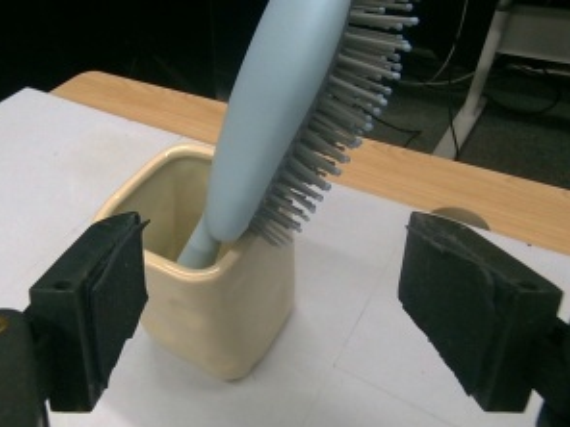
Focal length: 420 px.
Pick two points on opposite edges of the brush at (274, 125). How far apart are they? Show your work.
Real size ≈ 4.5 cm
Edge pixels: (228, 108), (345, 151)
Size in the image = √((345 − 228)² + (151 − 108)²) = 125 px
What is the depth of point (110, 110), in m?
0.533
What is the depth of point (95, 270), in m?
0.076
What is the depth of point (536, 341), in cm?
7.0
